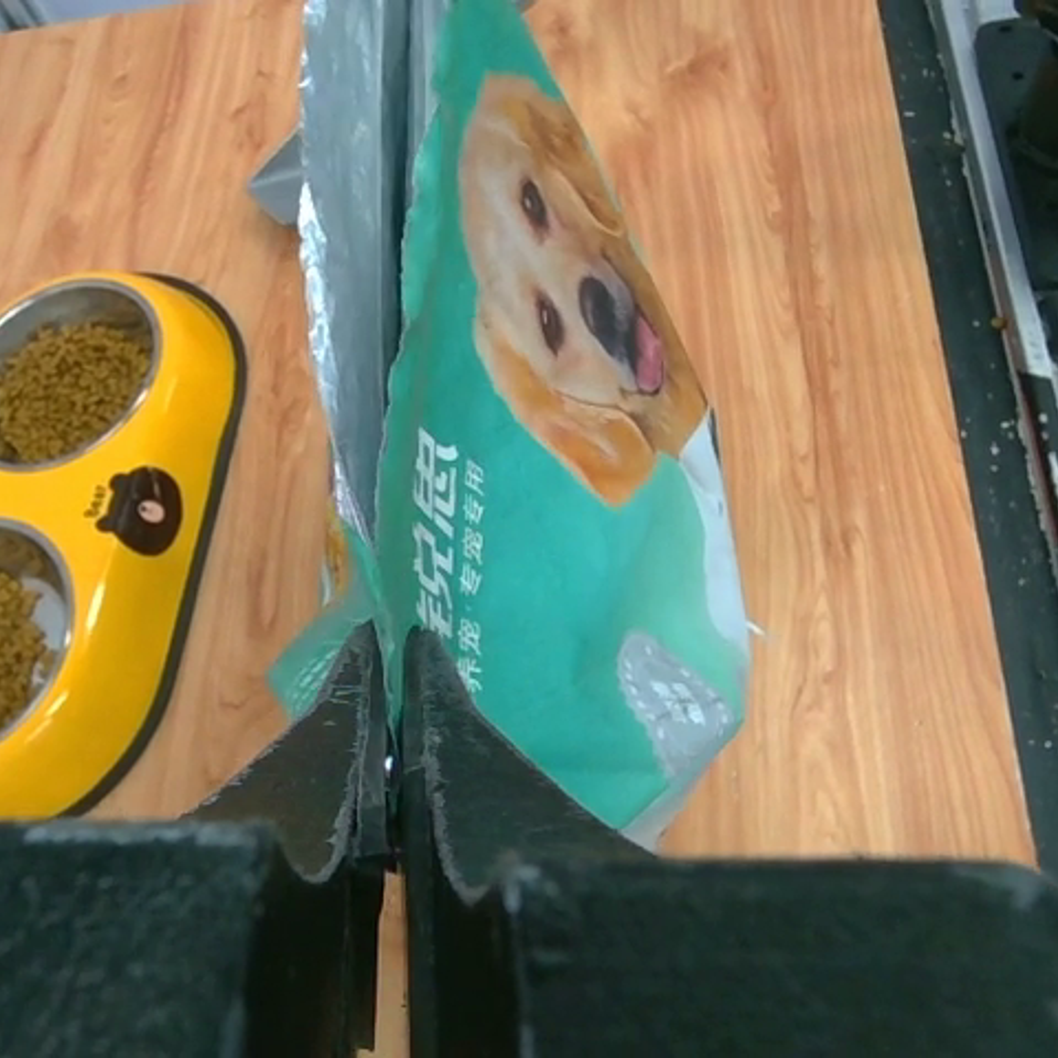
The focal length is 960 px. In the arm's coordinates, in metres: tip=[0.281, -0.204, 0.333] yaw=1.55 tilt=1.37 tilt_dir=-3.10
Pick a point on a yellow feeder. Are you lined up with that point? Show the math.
Yellow feeder: at (93, 523)
Going straight down, the gripper lands at: (592, 888)
Error right in the picture ≈ -0.247 m
Error up in the picture ≈ 0.188 m
Picture right, in the arm's axes = (cos(yaw), sin(yaw)) = (cos(1.55), sin(1.55)) = (0.021, 1.000)
Picture up, in the arm's axes = (-sin(yaw), cos(yaw)) = (-1.000, 0.021)
Move = error right × picture right + error up × picture up = -0.247 × (0.021, 1.000) + 0.188 × (-1.000, 0.021) = (-0.193, -0.243) m
New position = tip + move = (0.281, -0.204) + (-0.193, -0.243) = (0.088, -0.447) m
Length of the move = √((-0.193)² + (-0.243)²) = 0.310 m
Lined up (within 0.02 m)? 0.310 ≥ 0.02, so no
